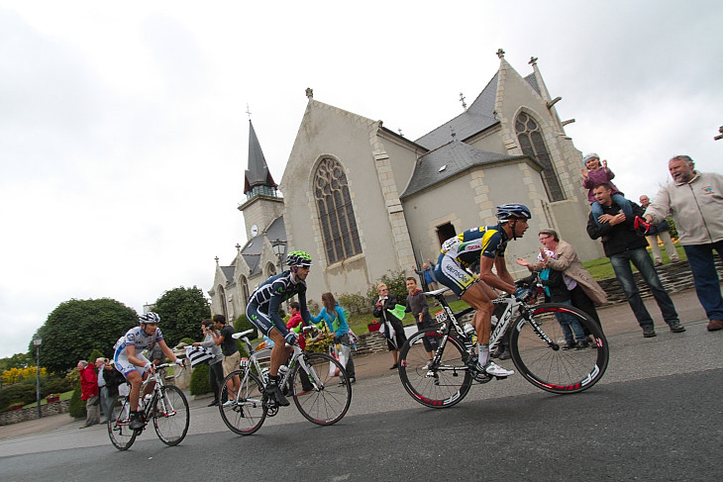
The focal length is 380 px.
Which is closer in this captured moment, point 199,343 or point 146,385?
point 146,385

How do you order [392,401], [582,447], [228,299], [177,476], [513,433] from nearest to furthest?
[582,447], [513,433], [177,476], [392,401], [228,299]

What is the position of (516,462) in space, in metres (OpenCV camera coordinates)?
(0.90, 1.29, 2.19)

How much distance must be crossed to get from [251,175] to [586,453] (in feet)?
176

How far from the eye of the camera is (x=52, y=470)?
4883mm

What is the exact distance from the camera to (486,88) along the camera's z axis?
26.9 m

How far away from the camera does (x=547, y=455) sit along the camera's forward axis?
2195 millimetres

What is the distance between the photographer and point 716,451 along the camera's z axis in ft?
6.09

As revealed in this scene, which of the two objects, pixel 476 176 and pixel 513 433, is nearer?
pixel 513 433

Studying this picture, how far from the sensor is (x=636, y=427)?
235 cm

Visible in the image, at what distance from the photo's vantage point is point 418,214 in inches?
774

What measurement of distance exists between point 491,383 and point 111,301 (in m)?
47.3

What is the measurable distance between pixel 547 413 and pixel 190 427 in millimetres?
5790

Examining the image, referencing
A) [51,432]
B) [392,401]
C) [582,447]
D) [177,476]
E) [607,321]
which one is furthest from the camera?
[51,432]

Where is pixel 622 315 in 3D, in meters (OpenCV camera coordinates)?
(5.18, 1.47, 7.45)

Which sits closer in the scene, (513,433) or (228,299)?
(513,433)

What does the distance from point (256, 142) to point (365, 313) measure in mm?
42894

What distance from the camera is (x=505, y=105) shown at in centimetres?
2316

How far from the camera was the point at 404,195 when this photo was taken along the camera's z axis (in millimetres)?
20047

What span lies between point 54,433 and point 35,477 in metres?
10.0

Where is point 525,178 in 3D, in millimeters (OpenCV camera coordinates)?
(7884, -3001, 18047)

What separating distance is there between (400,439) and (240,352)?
314 inches

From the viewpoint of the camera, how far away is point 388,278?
18906mm
